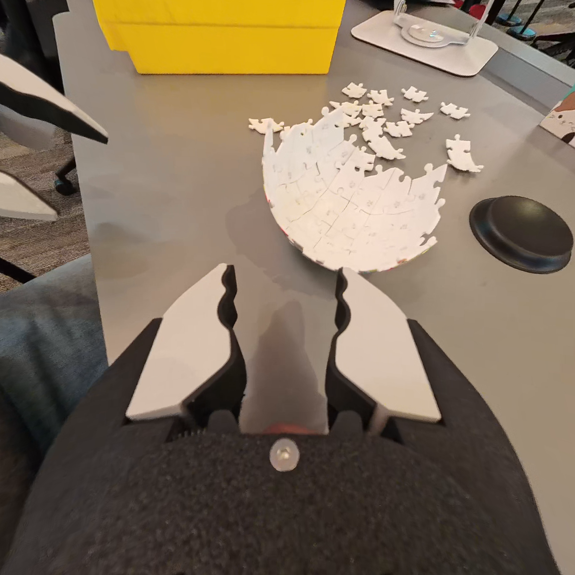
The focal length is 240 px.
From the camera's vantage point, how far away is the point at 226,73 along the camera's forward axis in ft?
1.109

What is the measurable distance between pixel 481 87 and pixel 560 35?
9.776 feet

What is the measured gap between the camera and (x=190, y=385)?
0.216 feet

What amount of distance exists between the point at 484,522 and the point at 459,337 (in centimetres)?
17.1

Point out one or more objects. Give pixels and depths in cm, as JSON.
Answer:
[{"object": "ball", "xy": [348, 202], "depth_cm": 20.3}, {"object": "yellow bin", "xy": [224, 34], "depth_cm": 29.9}, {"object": "stand", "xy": [522, 233], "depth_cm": 21.6}]

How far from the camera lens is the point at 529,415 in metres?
0.160

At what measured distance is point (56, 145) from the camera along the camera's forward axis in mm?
1255

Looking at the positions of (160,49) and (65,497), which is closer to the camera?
(65,497)

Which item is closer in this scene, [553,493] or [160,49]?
[553,493]

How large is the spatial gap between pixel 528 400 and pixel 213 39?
485mm

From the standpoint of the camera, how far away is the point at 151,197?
229mm

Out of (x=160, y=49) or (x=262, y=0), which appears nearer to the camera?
(x=262, y=0)

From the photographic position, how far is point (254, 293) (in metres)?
0.190

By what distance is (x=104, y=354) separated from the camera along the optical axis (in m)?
0.254

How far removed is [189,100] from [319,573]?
1.348 ft

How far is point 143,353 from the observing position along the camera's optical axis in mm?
75

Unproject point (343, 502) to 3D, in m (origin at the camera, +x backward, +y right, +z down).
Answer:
(-0.043, 0.010, 0.038)

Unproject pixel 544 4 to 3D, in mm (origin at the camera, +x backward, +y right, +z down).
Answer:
(-2606, 2775, -3056)
